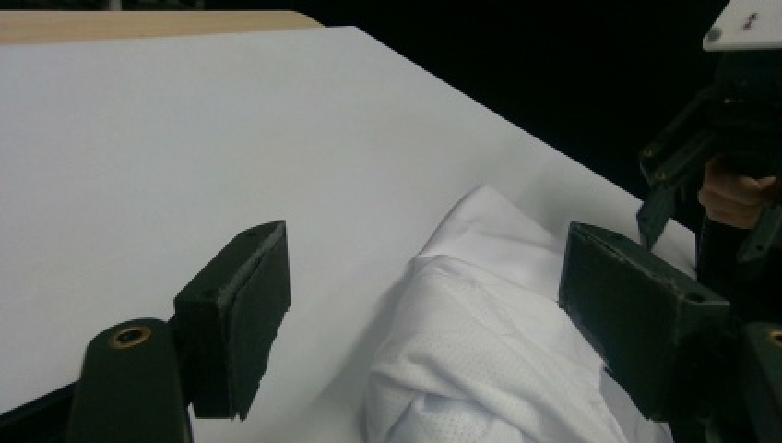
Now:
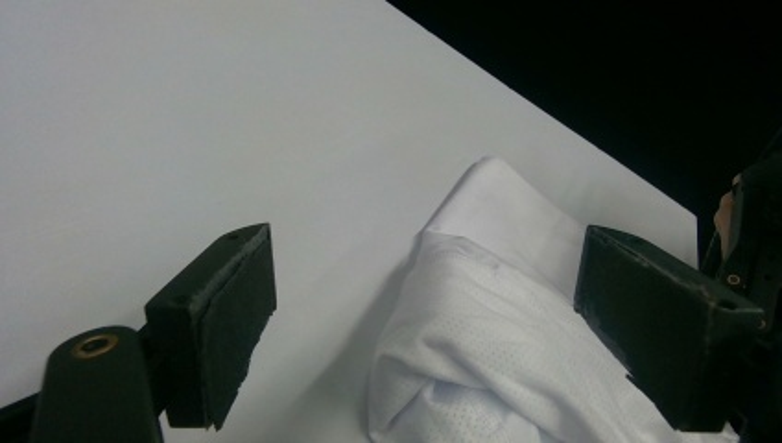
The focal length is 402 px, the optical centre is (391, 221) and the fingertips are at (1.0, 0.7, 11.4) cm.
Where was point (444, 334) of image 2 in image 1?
[424, 350]
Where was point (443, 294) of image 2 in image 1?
[427, 313]
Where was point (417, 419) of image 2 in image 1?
[410, 429]
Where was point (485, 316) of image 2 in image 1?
[464, 330]
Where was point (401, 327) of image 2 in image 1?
[388, 345]
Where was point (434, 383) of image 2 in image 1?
[424, 395]
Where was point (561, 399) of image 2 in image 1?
[541, 402]
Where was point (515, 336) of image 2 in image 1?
[493, 346]
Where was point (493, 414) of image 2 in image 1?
[478, 422]
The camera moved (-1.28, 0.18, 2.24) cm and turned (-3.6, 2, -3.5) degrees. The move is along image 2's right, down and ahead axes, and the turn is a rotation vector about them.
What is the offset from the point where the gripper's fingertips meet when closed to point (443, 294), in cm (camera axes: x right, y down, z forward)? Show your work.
In image 1: (427, 313)
Lens distortion: small
Without the rotation = (427, 313) rotated by (3.6, -2, 3.5) degrees = (408, 288)
Parallax in x = 408 - 443 = -35 px
Pixels from centre = 408 - 391 = 17 px
Depth = (focal length * move right - pixels from centre * move ahead) / parallax = (402 * (-1.28) - 17 * 2.24) / (-35) = (-514.56 - 38.08) / (-35) = -552.64 / (-35) = 15.8 cm
Right of the camera = (x - centre x) * depth / focal length = (443 - 391) * 15.8 / 402 = 2.0 cm
Down from the camera = (y - centre y) * depth / focal length = (294 - 221) * 15.8 / 402 = 2.9 cm
From the fingertips = (right, down, depth) - fingertips = (2.0, 2.9, 15.8) - (1.0, 0.7, 11.4) = (1.0, 2.2, 4.4) cm
Between the fingers? no
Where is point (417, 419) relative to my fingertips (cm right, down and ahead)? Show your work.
In image 1: (410, 429)
Lens distortion: small
Without the rotation = (410, 429) rotated by (3.6, -2, 3.5) degrees = (384, 398)
Parallax in x = 384 - 417 = -33 px
Pixels from centre = 384 - 391 = -7 px
Depth = (focal length * move right - pixels from centre * move ahead) / parallax = (402 * (-1.28) - (-7) * 2.24) / (-33) = (-514.56 - (-15.68)) / (-33) = -498.88 / (-33) = 15.1 cm
Right of the camera = (x - centre x) * depth / focal length = (417 - 391) * 15.1 / 402 = 1.0 cm
Down from the camera = (y - centre y) * depth / focal length = (419 - 221) * 15.1 / 402 = 7.4 cm
From the fingertips = (right, down, depth) - fingertips = (1.0, 7.4, 15.1) - (1.0, 0.7, 11.4) = (0.0, 6.7, 3.7) cm
Between the fingers? no
